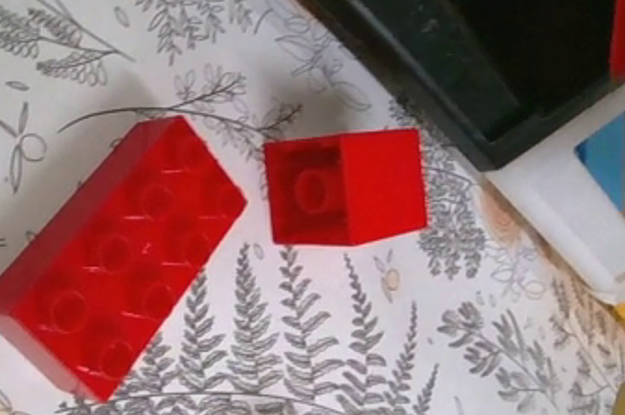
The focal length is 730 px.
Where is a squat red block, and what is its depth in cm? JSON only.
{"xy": [89, 291], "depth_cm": 15.7}
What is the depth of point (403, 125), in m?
0.28
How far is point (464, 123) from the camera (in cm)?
24.3
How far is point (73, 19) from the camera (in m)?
0.18
